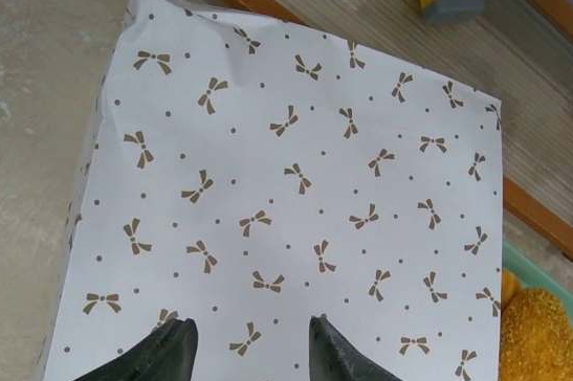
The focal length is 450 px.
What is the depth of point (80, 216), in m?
0.210
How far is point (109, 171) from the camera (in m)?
0.215
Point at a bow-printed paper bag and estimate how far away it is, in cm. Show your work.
Pixel: (289, 199)
Endpoints: (68, 231), (496, 305)
Apparent size = √((496 - 68)² + (305 - 231)²) = 434 px
Actual size ≈ 23.6 cm
Distance from the camera = focal length · actual size / apparent size = 450 · 23.6 / 434 = 24.5 cm
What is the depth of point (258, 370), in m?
0.235
